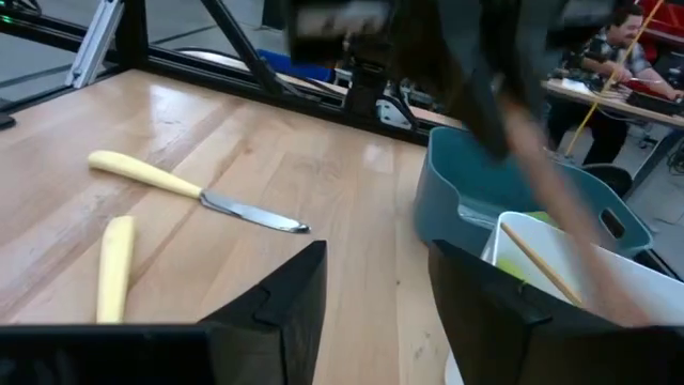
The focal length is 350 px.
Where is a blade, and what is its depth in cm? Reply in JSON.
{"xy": [217, 202], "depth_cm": 31.8}
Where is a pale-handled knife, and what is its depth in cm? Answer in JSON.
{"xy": [108, 160], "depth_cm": 31.4}
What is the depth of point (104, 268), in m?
0.23
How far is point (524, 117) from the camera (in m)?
0.15
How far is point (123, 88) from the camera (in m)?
0.46
